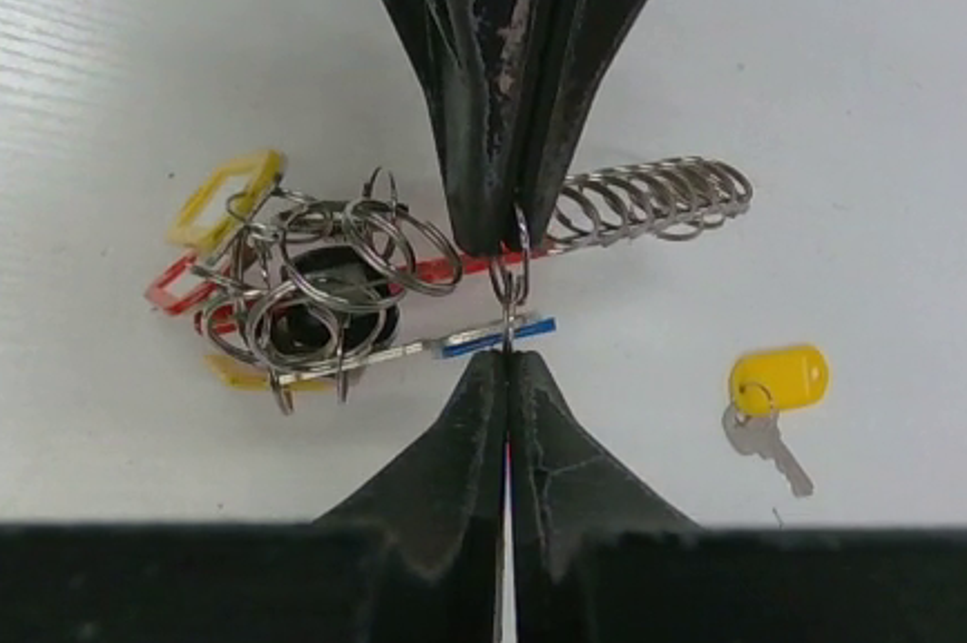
Sorting by position in the frame with the lowest in the image listed first, which of the yellow-tagged key seen at (784, 378) or the yellow tag seen at (204, 222) comes first? The yellow-tagged key
Of the yellow tag seen at (204, 222) and the yellow-tagged key seen at (784, 378), how many sit further left in the photo than the yellow-tagged key seen at (784, 378): one or none? One
Which way would a fan aimed from the yellow tag seen at (204, 222) at the yellow-tagged key seen at (784, 378) push the air, left or right as seen by the camera? Right
